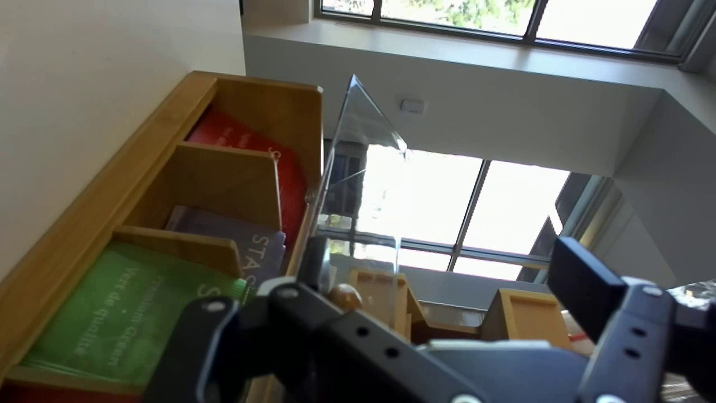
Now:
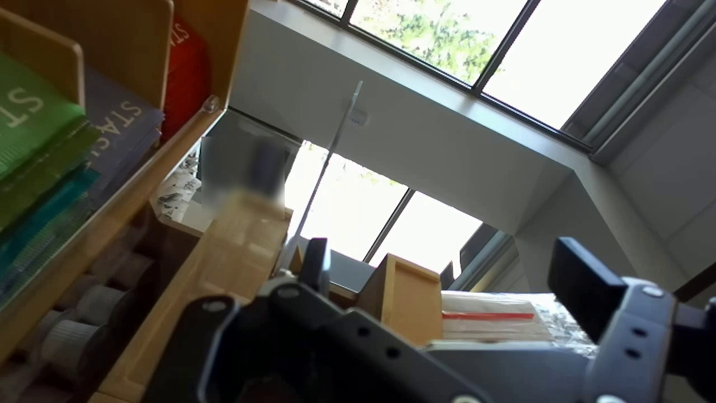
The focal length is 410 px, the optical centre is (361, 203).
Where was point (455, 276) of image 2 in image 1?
[558, 231]
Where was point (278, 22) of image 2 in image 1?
[314, 43]
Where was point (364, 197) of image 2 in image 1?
[441, 179]
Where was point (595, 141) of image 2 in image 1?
[682, 46]
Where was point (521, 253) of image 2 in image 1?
[625, 192]
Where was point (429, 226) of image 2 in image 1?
[515, 190]
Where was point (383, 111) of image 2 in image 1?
[437, 92]
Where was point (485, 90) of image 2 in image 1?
[539, 35]
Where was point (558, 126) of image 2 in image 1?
[631, 45]
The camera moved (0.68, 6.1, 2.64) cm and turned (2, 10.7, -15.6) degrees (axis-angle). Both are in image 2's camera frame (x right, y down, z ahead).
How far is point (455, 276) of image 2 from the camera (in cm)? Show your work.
Match in image 1: (558, 231)
Lens distortion: small
With the camera's turn undone = (558, 231) rotated by (-2, -10.7, 15.6) degrees = (457, 282)
Parallax in y = 282 − 276 = 6 px, too small to triangulate
Depth ≈ 330.0 cm
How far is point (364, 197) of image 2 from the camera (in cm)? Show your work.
Match in image 1: (441, 179)
Lens distortion: small
With the camera's turn undone = (441, 179) rotated by (-2, -10.7, 15.6) degrees = (366, 205)
Parallax in y = 205 − 197 = 8 px, too small to triangulate
Depth ≈ 288.8 cm
